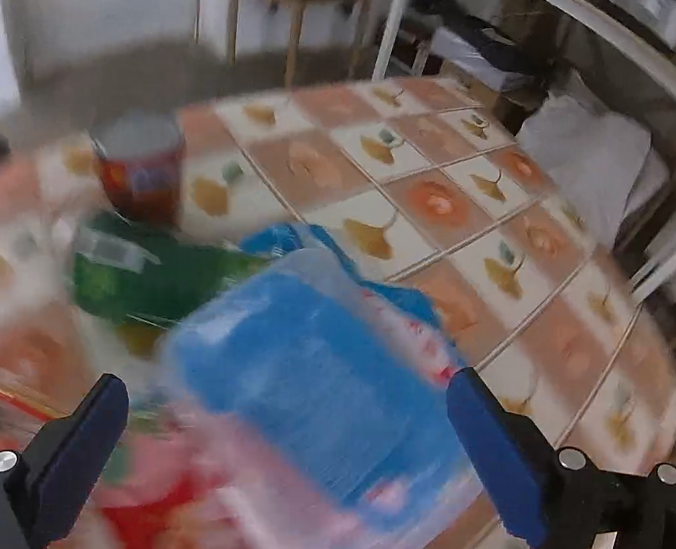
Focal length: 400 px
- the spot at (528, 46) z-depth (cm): 149.7
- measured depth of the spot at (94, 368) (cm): 23.1
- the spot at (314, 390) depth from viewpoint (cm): 15.5
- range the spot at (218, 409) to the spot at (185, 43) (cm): 197.5
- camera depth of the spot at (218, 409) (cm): 14.7
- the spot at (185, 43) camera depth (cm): 159.7
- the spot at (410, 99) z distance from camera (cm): 56.7
